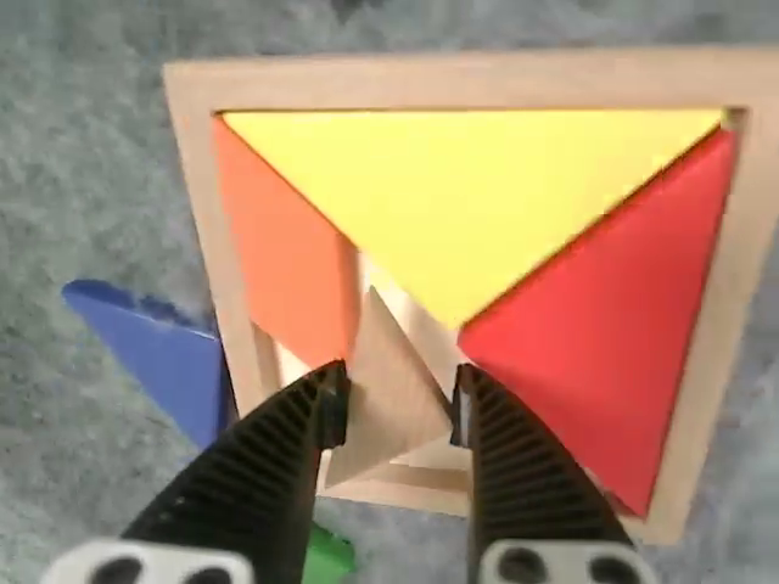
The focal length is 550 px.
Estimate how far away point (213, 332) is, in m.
0.16
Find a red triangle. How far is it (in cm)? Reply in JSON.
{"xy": [610, 341], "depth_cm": 12.9}
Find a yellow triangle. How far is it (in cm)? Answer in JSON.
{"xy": [475, 195], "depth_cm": 11.8}
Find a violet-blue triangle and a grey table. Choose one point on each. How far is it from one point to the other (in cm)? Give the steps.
Violet-blue triangle: at (147, 348), depth ≈ 16.2 cm
Grey table: at (73, 146), depth ≈ 13.9 cm
Offset in the image plane ≈ 5.4 cm
Depth offset = 16.2 − 13.9 = 2.3 cm
Distance = √(offset in the image plane² + depth offset²) = √(5.4² + 2.3²) = 5.9 cm
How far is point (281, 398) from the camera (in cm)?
11.0
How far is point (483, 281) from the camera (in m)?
0.13
